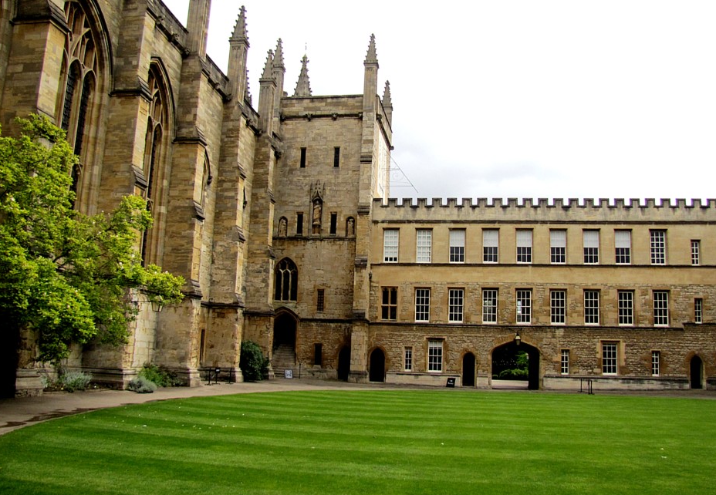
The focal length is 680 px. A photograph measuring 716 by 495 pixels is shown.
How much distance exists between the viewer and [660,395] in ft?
109

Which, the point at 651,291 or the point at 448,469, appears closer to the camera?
the point at 448,469

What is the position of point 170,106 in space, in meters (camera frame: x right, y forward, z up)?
(-8.10, 29.24, 6.10)

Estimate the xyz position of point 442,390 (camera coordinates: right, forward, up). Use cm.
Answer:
(407, 3275, -690)

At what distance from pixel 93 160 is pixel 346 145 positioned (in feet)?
69.9

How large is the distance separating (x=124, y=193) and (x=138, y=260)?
19.2 feet

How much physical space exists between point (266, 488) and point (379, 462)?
2642 millimetres

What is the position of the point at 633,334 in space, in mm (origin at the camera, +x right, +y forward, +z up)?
(15550, 38357, -4906)

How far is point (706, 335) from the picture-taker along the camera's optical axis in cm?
3803

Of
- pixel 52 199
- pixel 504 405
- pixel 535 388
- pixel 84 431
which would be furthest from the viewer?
pixel 535 388

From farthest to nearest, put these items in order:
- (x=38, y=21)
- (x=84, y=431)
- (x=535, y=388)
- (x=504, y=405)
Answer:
(x=535, y=388)
(x=504, y=405)
(x=38, y=21)
(x=84, y=431)

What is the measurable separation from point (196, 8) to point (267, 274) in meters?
14.7

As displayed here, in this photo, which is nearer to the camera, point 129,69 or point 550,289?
point 129,69

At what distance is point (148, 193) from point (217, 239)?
633 centimetres

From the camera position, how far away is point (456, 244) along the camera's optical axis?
40.8 m

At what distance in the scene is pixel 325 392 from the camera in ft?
88.6

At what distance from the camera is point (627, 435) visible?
1538cm

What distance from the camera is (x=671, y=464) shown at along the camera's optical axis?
456 inches

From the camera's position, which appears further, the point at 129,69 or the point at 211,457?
the point at 129,69

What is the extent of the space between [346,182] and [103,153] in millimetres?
20239

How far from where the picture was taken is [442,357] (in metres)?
39.5

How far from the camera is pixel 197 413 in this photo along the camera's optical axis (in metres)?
17.1

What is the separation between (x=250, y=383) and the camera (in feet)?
106
